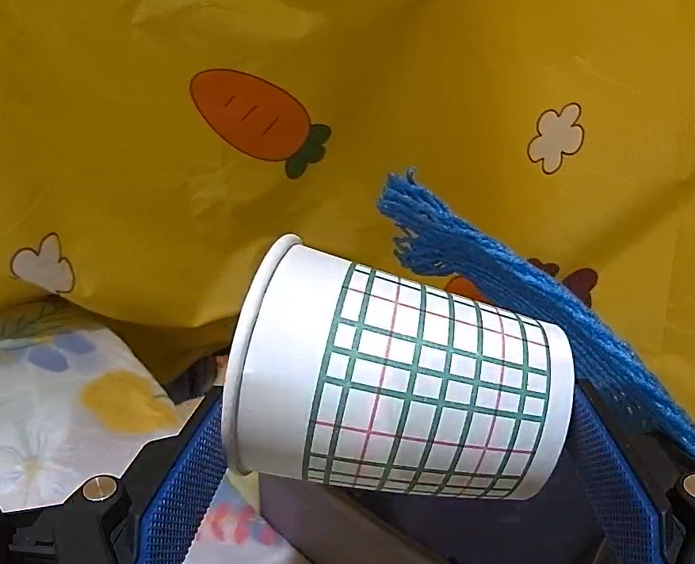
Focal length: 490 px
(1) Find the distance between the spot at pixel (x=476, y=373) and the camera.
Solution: ~10.1 centimetres
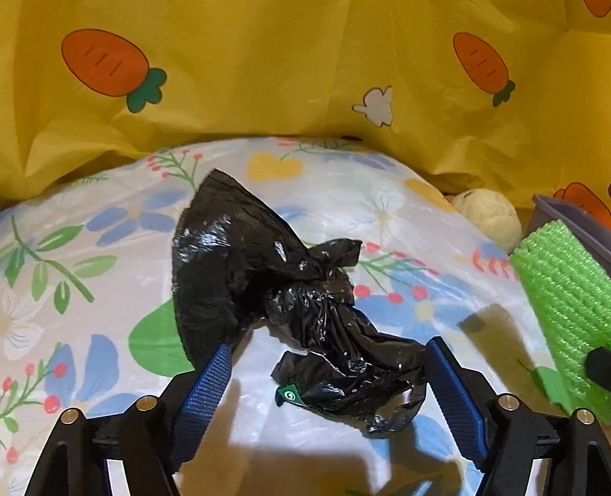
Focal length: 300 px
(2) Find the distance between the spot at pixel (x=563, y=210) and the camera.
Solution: ~31.0 centimetres
